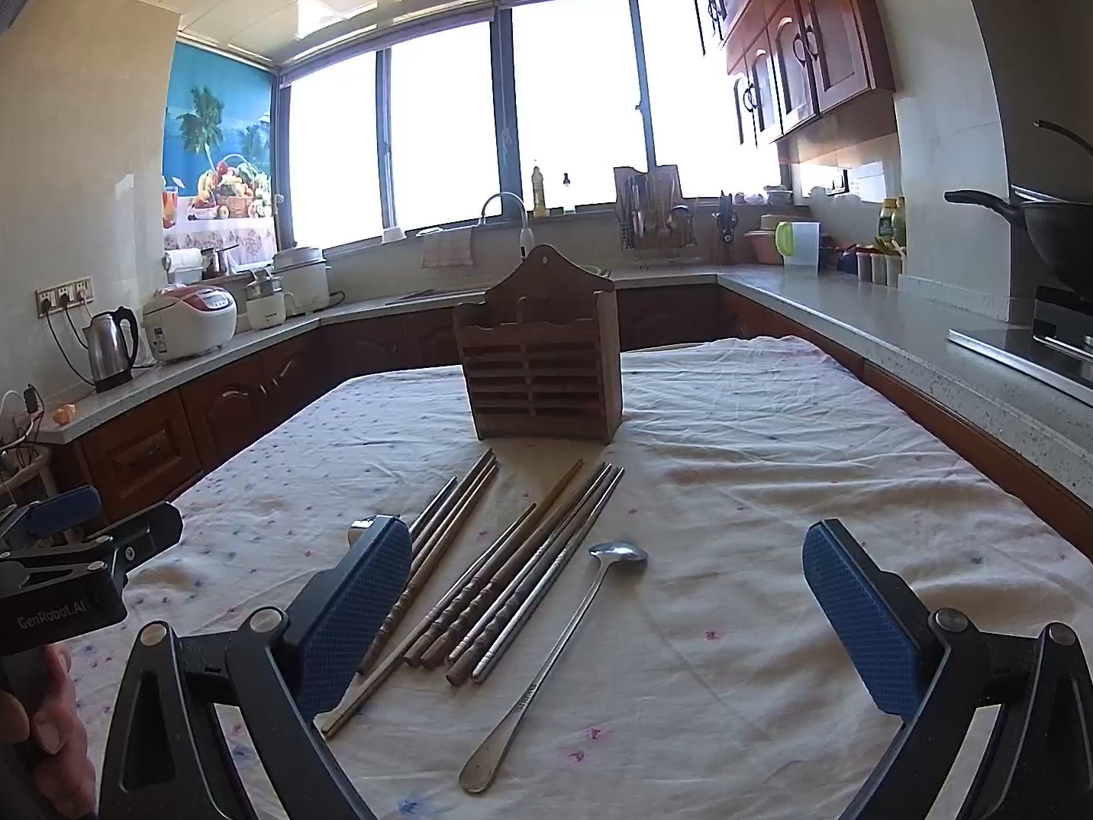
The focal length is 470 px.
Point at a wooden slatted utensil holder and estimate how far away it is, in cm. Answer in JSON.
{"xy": [541, 340], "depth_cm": 42.1}
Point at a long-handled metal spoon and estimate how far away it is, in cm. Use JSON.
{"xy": [478, 771], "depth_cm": 13.4}
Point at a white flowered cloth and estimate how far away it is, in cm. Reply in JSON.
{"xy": [707, 713], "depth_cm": 15.8}
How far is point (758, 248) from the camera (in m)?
1.758
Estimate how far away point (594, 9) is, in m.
1.783
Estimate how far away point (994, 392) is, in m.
0.301
